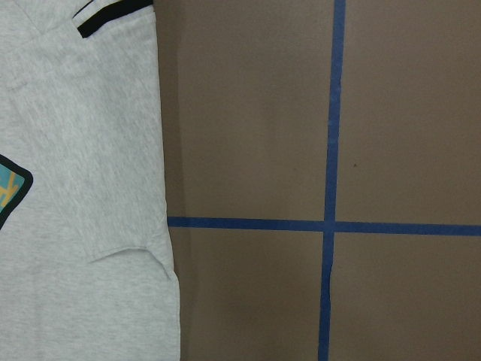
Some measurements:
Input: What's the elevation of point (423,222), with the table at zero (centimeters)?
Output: 0.0
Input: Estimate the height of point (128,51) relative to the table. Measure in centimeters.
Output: 2.1
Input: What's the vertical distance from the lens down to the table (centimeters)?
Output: 32.1
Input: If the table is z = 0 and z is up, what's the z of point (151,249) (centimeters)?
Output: 1.6
